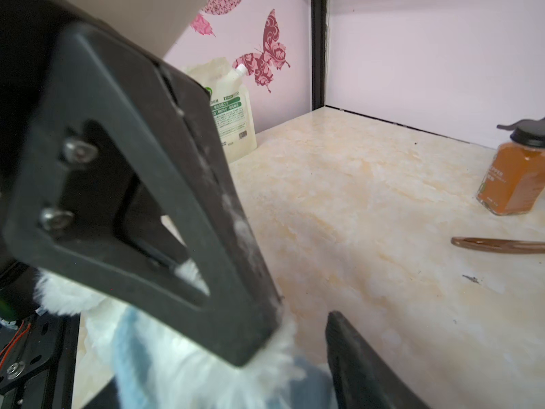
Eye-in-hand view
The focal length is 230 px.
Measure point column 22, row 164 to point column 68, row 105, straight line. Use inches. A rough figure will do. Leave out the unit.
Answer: 1
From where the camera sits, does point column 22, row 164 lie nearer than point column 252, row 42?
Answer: Yes.
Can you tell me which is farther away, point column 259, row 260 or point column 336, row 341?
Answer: point column 336, row 341
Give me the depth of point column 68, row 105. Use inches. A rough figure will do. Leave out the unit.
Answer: 2
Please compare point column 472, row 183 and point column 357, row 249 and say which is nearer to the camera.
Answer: point column 357, row 249
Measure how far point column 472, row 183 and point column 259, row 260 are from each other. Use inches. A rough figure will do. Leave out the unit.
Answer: 18
